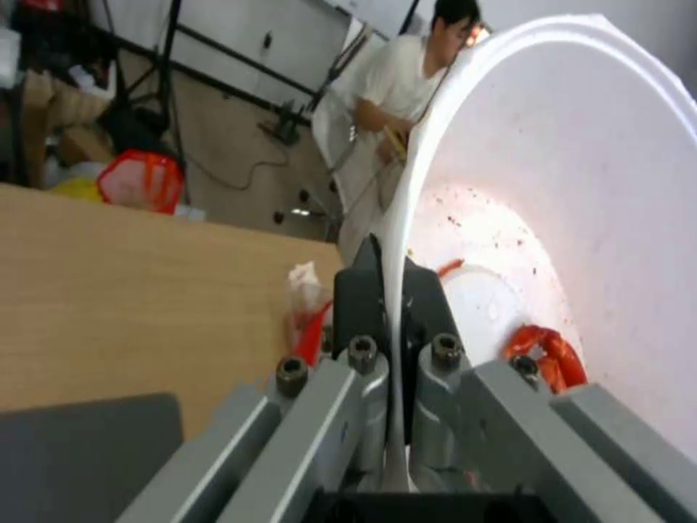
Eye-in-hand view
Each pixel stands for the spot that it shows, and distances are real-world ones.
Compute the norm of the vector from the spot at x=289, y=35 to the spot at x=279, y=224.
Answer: 1.288 meters
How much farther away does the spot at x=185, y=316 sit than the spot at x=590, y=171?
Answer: 0.292 meters
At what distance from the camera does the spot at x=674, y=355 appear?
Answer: 0.196 meters
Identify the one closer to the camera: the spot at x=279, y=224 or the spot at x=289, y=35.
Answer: The spot at x=279, y=224
